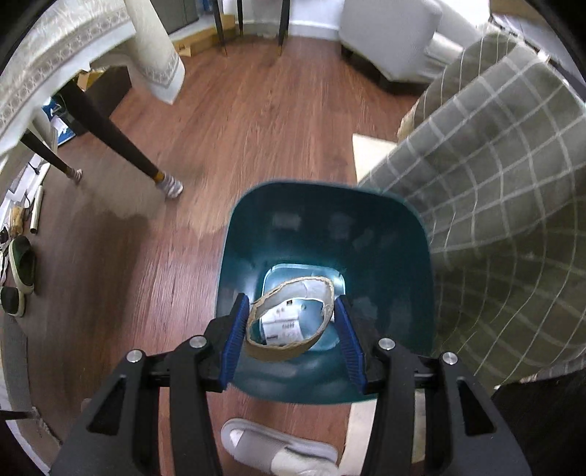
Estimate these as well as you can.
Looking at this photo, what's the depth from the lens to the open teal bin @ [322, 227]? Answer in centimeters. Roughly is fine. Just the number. 34
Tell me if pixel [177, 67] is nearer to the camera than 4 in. no
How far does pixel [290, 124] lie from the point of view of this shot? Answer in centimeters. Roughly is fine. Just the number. 67
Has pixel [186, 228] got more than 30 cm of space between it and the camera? yes
